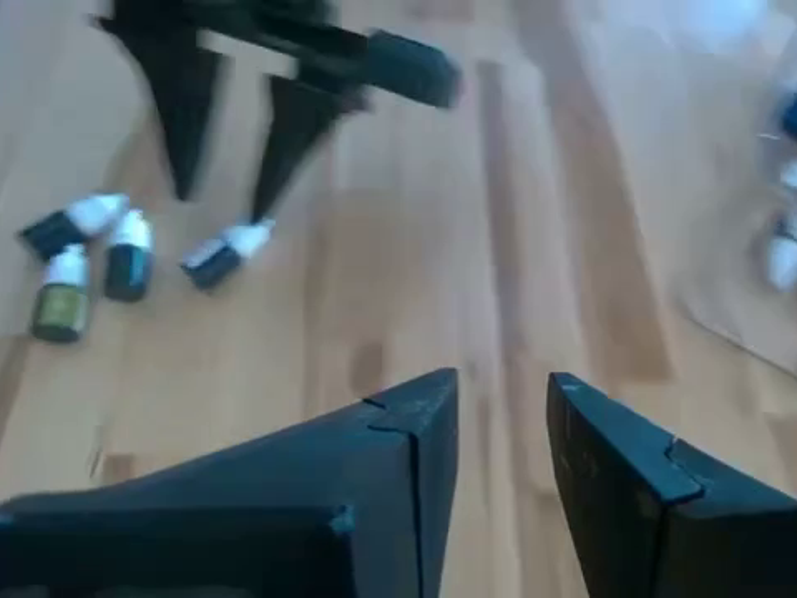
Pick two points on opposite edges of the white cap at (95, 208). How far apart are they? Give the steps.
Physical size ≈ 2.2 cm
Edge pixels: (77, 227), (109, 195)
Size in the image = sqrt((109 - 77)^2 + (227 - 195)^2) = 45 px
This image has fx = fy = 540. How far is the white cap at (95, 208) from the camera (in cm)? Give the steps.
Distance from the camera = focal length * physical size / size in the image = 540 * 2.2 / 45 = 26.4 cm
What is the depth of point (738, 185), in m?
0.336
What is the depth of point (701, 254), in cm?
30.9
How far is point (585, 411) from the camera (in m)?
0.085
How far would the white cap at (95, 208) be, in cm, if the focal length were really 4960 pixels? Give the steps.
Distance from the camera = focal length * physical size / size in the image = 4960 * 2.2 / 45 = 242.5 cm
